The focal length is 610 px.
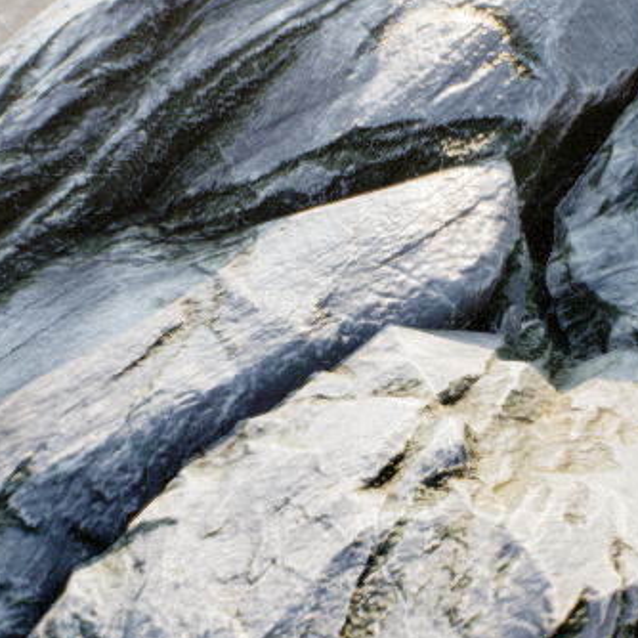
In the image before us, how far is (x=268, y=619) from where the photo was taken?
3.17 metres

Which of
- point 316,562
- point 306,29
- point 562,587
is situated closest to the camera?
point 562,587

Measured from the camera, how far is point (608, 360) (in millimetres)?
5953

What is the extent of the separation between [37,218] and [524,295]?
7217 millimetres

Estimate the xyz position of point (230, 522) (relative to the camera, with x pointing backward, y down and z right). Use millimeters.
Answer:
(-4023, 1333, -568)

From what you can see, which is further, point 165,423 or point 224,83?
point 224,83

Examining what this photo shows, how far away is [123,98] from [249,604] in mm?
8798

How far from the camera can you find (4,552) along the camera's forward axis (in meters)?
5.59

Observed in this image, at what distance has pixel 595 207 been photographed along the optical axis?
24.5 feet

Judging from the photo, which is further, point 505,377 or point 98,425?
point 98,425

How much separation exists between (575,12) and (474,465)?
636 centimetres

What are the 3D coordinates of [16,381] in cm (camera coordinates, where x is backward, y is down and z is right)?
(-721, 71, -343)

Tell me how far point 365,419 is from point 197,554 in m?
1.36

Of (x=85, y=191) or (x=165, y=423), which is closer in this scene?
(x=165, y=423)

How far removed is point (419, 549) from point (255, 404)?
8.68ft

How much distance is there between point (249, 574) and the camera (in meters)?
3.53

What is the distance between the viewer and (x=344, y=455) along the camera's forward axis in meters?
3.74

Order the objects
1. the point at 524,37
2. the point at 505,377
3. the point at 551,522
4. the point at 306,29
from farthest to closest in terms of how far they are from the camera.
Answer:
the point at 306,29 > the point at 524,37 > the point at 505,377 > the point at 551,522

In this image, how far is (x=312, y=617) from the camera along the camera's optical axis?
3047 mm

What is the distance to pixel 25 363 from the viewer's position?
296 inches

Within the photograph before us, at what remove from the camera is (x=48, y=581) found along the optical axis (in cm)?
538

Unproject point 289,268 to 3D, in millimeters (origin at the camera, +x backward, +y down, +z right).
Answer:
(-6492, -531, -291)

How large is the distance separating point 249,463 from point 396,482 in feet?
4.91
